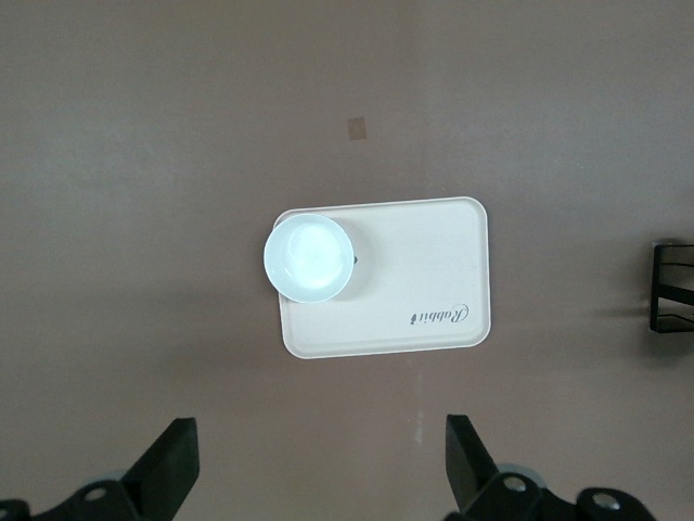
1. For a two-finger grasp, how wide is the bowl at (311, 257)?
Something like 12.1 centimeters.
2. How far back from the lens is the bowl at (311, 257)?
The camera is 59.2 centimeters from the bowl at (311, 257).
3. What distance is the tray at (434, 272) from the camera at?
The depth is 61.2 centimeters.
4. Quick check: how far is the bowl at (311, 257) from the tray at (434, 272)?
17.9 centimeters or so.
